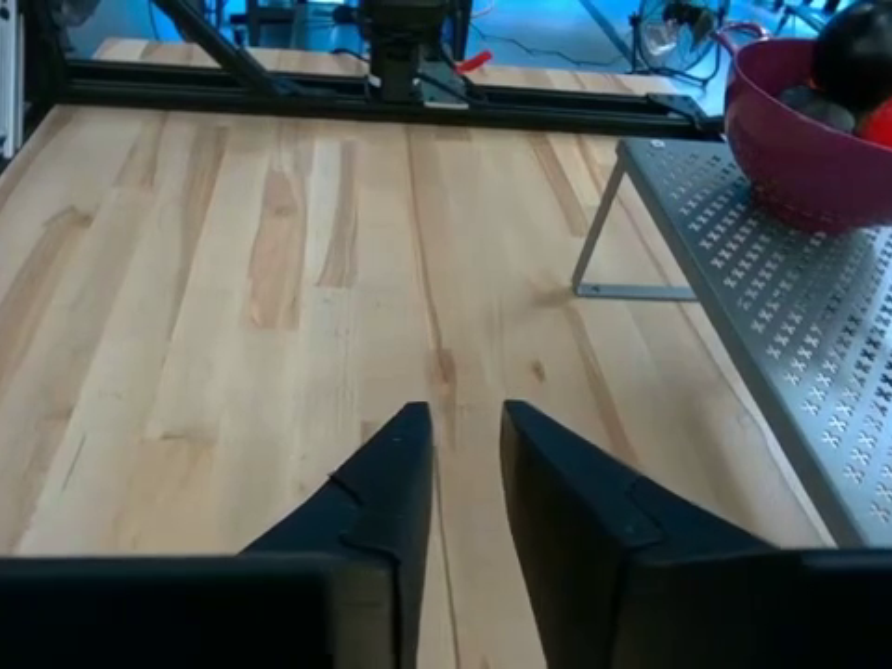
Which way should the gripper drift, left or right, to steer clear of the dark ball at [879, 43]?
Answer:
left
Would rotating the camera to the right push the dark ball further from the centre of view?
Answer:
no
